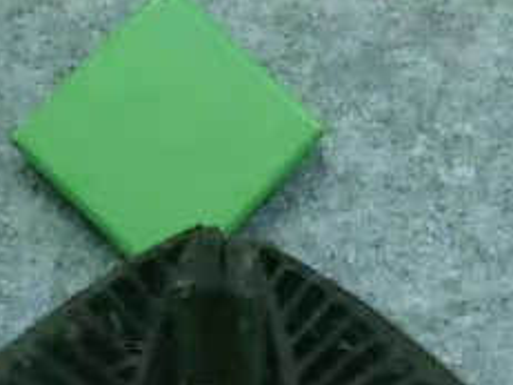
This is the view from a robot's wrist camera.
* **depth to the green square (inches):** 6.2
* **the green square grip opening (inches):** 1.4
